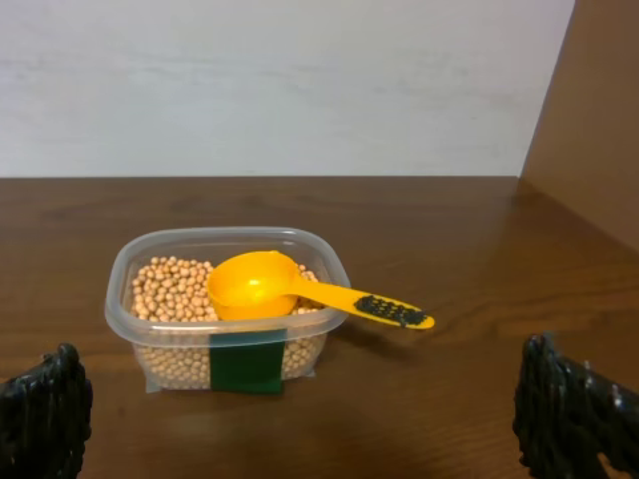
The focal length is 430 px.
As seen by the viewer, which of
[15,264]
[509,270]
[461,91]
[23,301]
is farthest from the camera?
[461,91]

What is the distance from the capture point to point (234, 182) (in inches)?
23.42

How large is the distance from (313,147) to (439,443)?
43.6cm

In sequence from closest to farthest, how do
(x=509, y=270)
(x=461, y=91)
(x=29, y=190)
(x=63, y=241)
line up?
(x=63, y=241) → (x=509, y=270) → (x=29, y=190) → (x=461, y=91)

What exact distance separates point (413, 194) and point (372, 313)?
39.1 centimetres

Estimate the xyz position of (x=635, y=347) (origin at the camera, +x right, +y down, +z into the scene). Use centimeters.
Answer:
(27.2, 9.4, 38.7)

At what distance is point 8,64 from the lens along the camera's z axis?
1.519 feet

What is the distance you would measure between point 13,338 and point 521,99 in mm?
705

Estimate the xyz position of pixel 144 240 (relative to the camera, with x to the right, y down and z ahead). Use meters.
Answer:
(-0.130, 0.001, 0.312)

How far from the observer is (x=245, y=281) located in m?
0.30

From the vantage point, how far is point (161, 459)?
0.25 m

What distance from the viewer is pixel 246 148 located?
0.59 metres

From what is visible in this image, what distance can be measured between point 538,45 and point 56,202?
68.4 centimetres

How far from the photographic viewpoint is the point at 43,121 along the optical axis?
50.2 centimetres

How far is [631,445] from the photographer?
0.06m

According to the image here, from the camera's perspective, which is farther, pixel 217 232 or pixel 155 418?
pixel 217 232

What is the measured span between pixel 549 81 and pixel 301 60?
38.6cm

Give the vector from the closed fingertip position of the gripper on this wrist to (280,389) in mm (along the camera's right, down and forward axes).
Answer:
(-22, 70, 204)

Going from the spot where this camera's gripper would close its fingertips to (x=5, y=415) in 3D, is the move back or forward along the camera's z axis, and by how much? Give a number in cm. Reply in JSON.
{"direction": "back", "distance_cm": 2.5}

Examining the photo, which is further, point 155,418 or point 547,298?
point 547,298

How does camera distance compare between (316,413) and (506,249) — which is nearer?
(316,413)

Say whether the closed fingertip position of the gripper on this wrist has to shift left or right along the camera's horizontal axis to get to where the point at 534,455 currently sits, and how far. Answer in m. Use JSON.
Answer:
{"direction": "right", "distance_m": 0.048}

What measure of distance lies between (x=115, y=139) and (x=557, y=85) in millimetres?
634

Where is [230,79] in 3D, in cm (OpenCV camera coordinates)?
(-11.2, -20.3, 53.9)

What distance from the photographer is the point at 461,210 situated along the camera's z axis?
23.46 inches

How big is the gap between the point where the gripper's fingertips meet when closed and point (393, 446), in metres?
0.21

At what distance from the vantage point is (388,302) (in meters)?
0.26
